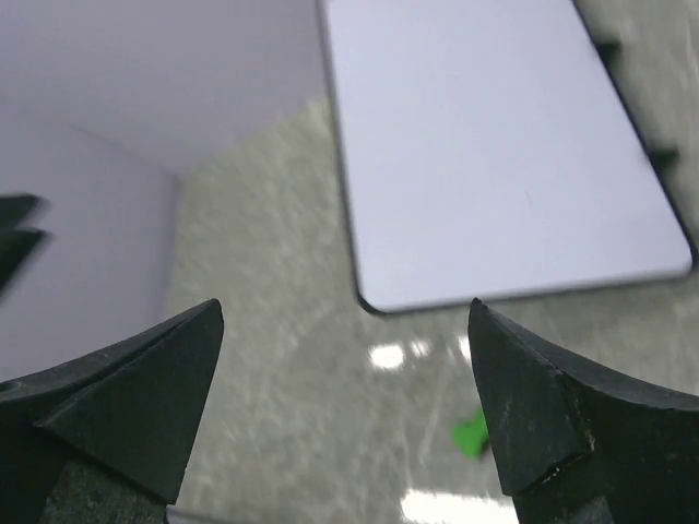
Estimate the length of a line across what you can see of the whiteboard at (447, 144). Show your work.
Real size ≈ 25.8 cm
Opposite edges: (339, 159), (632, 121)
Size in pixels = √((632 − 339)² + (159 − 121)²) = 295 px
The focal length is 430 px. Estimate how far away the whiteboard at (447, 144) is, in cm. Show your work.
Distance = focal length × real size ÷ size in pixels = 430 × 25.8 ÷ 295 = 37.6 cm
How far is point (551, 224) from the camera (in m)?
0.377
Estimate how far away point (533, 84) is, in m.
0.385
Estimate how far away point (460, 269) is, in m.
0.388
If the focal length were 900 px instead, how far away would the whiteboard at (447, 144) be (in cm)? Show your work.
Distance = focal length × real size ÷ size in pixels = 900 × 25.8 ÷ 295 = 78.7 cm
